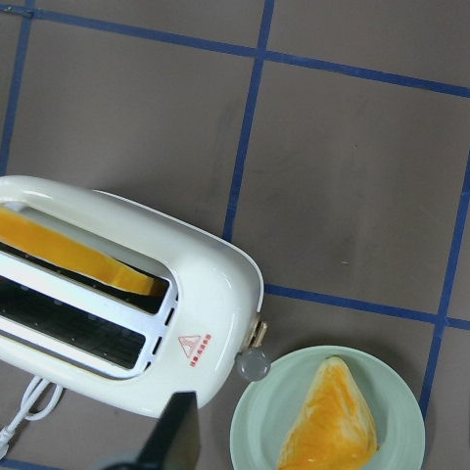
The toaster is on the left or the right of the end effector? Tell me briefly.

Easy: left.

